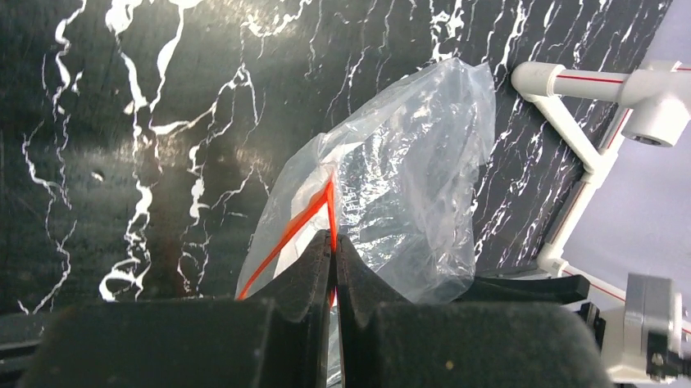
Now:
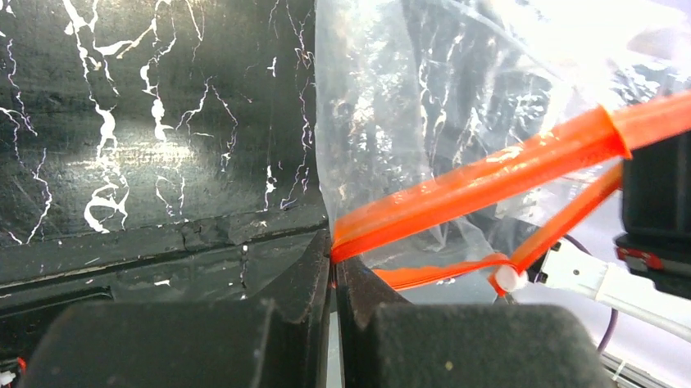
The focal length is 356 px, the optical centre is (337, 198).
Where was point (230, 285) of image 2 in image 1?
hidden
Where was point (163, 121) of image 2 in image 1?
[200, 200]
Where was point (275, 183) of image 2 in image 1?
hidden
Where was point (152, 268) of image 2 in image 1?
hidden
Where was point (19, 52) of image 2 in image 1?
[74, 128]
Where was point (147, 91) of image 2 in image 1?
[192, 170]
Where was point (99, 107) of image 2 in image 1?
[140, 184]
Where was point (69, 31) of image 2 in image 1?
[128, 110]
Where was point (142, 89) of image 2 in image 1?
[187, 168]
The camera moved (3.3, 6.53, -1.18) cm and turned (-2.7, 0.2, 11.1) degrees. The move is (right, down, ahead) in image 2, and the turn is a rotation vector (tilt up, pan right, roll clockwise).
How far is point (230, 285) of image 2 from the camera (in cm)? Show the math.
In image 1: hidden, so can't triangulate
Estimated depth ≈ 34.3 cm
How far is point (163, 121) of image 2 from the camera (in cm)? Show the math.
In image 1: (200, 200)
Lens distortion: small
Without the rotation = (200, 200) rotated by (2.7, -0.2, -11.1) degrees = (200, 210)
Parallax in y = 210 - 121 = 89 px
Pixels from centre = 210 - 198 = 12 px
Depth = (focal length * move down - pixels from centre * move ahead) / parallax = (356 * 6.53 - 12 * (-1.18)) / 89 = (2324.68 - (-14.16)) / 89 = 2338.84 / 89 = 26.3 cm
